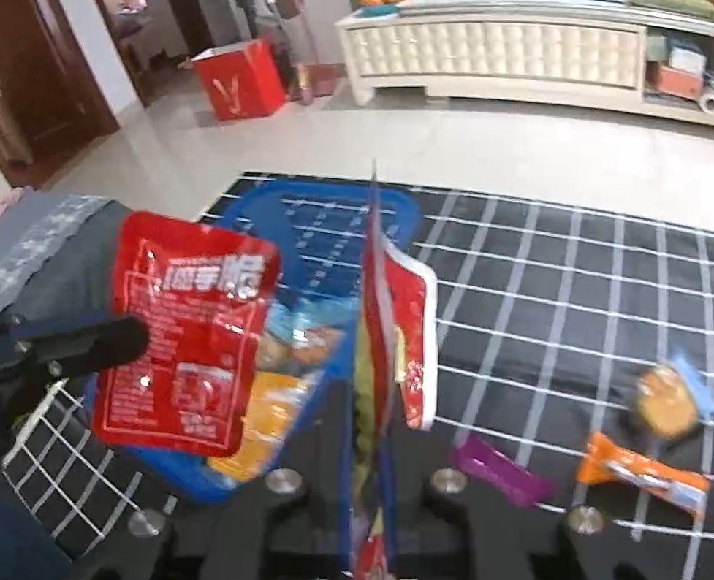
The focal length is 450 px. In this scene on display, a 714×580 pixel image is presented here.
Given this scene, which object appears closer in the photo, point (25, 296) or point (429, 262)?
point (429, 262)

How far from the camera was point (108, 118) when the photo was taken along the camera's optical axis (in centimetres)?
260.5

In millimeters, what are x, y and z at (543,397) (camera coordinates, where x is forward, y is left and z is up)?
(332, -149, -87)

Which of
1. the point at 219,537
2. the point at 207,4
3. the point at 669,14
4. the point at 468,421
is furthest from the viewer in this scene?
the point at 207,4

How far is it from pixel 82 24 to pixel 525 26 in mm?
2684

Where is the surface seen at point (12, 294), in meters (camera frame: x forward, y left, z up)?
(0.664, 0.653, -0.013)

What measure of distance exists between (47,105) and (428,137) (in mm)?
2914

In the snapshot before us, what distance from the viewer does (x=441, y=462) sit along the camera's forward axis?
88mm

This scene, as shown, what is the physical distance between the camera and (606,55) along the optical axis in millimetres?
1181

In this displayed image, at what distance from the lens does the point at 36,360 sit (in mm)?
112

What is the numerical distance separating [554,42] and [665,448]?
1.429m

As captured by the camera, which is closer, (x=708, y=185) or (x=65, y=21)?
(x=708, y=185)

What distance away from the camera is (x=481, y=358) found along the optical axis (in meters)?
0.372

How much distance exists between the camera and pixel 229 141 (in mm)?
1900

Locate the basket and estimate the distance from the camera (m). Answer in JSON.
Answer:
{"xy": [243, 213], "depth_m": 0.397}

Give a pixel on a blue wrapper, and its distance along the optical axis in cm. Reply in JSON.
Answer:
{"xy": [664, 399], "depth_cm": 27.3}

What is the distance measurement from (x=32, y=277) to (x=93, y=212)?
19.3cm

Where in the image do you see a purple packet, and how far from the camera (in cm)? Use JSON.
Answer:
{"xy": [501, 467], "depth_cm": 29.5}

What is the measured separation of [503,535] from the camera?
6.3 centimetres

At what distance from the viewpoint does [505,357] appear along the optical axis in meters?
0.366

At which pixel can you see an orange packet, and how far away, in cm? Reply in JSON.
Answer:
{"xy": [642, 472], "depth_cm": 24.6}

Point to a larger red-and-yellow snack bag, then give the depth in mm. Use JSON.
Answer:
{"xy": [376, 308], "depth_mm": 107}
